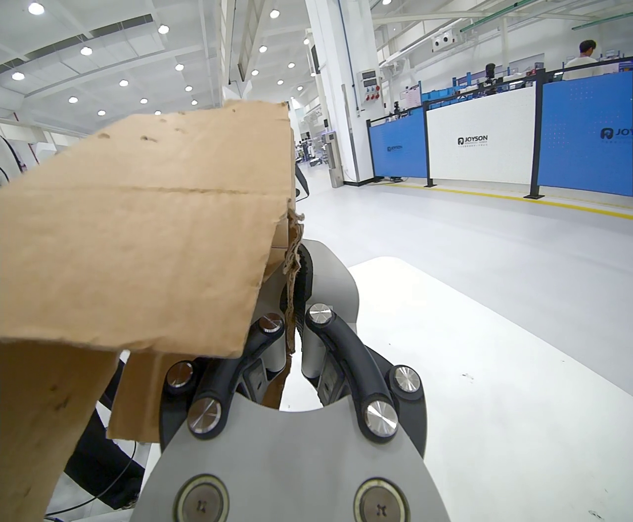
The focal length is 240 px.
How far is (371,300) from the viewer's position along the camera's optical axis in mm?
522

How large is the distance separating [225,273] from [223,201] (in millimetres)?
28

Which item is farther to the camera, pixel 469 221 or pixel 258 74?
pixel 258 74

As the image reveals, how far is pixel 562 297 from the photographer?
116.5 cm

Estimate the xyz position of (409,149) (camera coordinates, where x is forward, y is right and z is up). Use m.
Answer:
(3.432, 1.471, 1.588)

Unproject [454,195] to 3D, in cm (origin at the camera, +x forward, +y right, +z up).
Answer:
(283.1, 176.1, 75.6)

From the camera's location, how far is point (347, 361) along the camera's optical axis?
0.245 ft

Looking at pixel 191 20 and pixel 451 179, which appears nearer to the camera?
pixel 451 179

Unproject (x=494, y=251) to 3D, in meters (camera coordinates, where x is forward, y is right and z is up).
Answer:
(1.657, 1.321, 0.049)

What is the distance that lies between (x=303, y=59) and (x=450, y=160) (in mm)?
4153

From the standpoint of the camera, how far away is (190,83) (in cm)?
505.2

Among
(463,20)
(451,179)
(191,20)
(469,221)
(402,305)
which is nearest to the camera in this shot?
(402,305)

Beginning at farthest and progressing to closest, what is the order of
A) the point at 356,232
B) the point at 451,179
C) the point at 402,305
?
the point at 451,179, the point at 356,232, the point at 402,305

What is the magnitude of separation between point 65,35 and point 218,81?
2.76 metres

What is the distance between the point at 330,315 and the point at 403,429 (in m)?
0.04

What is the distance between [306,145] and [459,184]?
3236mm

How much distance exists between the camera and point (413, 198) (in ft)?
10.15

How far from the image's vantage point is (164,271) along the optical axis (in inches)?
2.40

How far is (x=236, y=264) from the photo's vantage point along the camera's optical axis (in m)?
0.06

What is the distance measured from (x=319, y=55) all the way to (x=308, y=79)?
6.007 ft

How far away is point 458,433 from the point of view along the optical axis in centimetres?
26.8

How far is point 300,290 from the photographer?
107 mm

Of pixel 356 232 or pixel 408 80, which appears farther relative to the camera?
pixel 408 80
